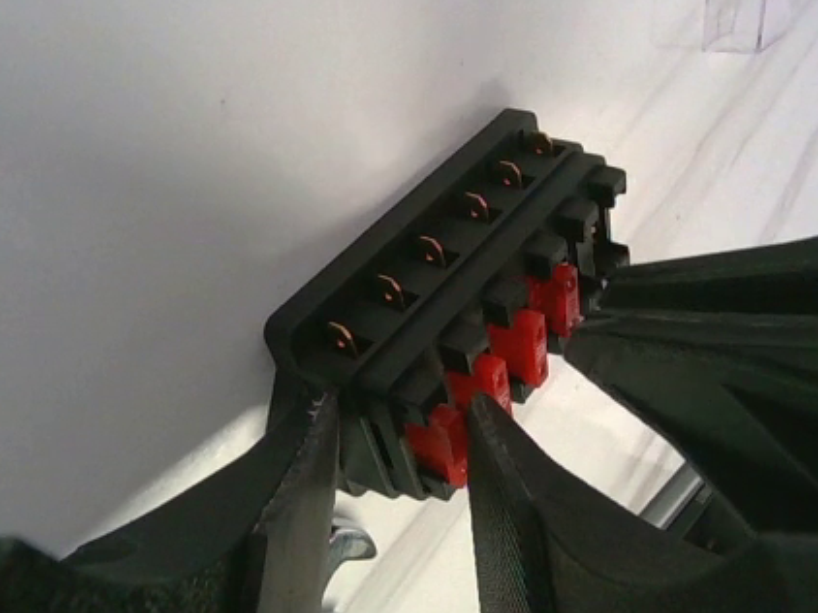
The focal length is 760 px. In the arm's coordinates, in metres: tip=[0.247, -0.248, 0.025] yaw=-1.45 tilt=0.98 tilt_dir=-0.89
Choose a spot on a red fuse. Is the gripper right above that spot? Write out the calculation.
Red fuse: pixel (524, 344)
Where the gripper would land: (369, 401)
Gap right in the picture ≈ 0.036 m
Gap up in the picture ≈ 0.003 m
Picture right, in the arm's axes = (cos(yaw), sin(yaw)) = (cos(-1.45), sin(-1.45)) = (0.121, -0.993)
Picture up, in the arm's axes = (-sin(yaw), cos(yaw)) = (0.993, 0.121)
Move = gap right × picture right + gap up × picture up = 0.036 × (0.121, -0.993) + 0.003 × (0.993, 0.121) = (0.007, -0.035) m
New position = tip + move = (0.247, -0.248) + (0.007, -0.035) = (0.254, -0.283) m
Distance to move = √(0.007² + (-0.035)²) = 0.036 m
Lined up (within 0.02 m)? 0.036 ≥ 0.02, so no
